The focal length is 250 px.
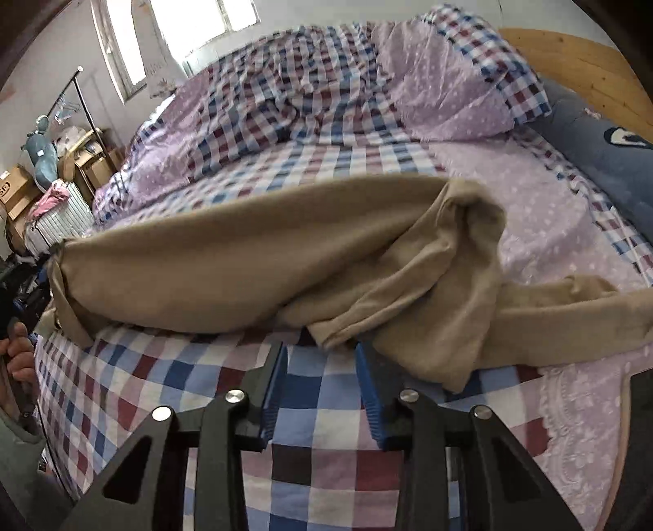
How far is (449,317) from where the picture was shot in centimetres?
12.2

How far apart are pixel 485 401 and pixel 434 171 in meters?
0.298

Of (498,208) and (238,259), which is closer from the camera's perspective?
(498,208)

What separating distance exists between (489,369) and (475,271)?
0.196ft

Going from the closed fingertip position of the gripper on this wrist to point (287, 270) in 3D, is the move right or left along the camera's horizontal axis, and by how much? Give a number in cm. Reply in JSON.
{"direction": "left", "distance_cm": 2.3}

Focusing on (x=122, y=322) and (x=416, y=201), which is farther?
(x=122, y=322)

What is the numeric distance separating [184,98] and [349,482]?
1012 mm

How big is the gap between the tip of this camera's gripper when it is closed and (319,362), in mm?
32

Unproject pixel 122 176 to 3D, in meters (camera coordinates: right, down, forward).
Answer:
(-0.692, -0.373, 0.603)

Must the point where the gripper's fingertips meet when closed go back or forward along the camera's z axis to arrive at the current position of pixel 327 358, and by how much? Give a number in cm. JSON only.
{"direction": "forward", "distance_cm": 2.9}

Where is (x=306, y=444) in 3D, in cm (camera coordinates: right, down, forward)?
(-0.9, 8.8, 11.9)

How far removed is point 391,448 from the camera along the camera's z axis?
0.205 feet

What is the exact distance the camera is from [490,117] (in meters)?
0.331

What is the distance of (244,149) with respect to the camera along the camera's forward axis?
1.625ft

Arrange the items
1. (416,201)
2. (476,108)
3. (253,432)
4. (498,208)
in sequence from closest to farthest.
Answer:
(253,432) → (498,208) → (416,201) → (476,108)

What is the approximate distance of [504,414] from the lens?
10.1 centimetres

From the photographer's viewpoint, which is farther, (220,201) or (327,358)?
(220,201)

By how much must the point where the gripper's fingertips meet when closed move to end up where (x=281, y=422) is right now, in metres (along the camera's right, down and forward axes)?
(-0.025, 0.045, 0.001)

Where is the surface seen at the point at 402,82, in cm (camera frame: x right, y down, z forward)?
(19.2, -48.5, 43.9)

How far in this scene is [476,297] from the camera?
0.117 meters

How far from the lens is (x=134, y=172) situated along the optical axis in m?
0.546

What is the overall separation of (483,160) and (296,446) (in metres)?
0.435

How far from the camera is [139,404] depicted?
14.5 centimetres

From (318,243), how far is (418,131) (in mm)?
416

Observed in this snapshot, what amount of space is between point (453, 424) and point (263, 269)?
0.448 feet

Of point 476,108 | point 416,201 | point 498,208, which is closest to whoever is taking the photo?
point 498,208

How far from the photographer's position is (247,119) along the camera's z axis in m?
0.490
